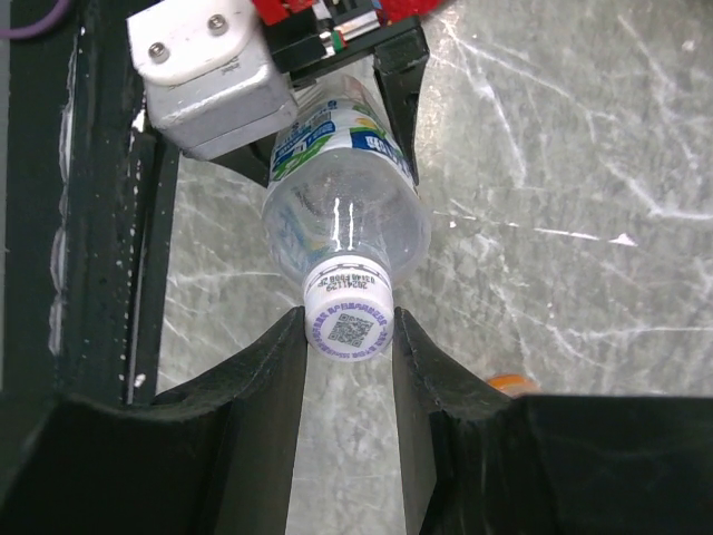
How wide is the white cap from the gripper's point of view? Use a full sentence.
In reality, the white cap is 1.1 inches wide.

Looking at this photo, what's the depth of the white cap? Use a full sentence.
The depth at the white cap is 5.5 inches.

